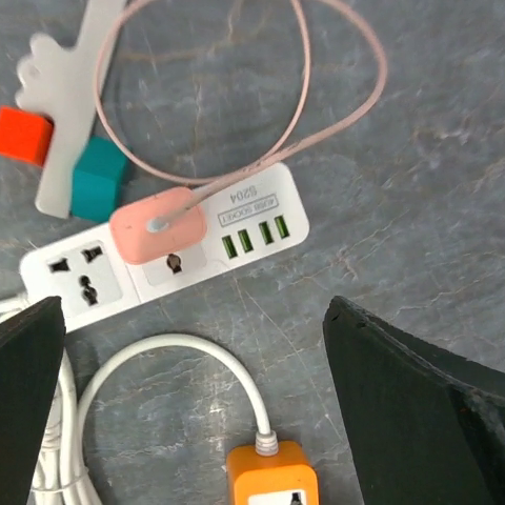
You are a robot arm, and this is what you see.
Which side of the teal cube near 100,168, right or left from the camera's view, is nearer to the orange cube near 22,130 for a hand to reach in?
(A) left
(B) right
A
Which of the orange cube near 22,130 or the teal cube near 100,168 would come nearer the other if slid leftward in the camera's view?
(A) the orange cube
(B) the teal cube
B
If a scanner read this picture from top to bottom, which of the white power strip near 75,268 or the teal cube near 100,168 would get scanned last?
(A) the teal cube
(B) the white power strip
B
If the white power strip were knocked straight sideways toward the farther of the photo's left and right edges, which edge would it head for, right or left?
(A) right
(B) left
A
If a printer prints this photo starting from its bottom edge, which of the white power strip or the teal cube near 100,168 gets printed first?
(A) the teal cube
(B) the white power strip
B
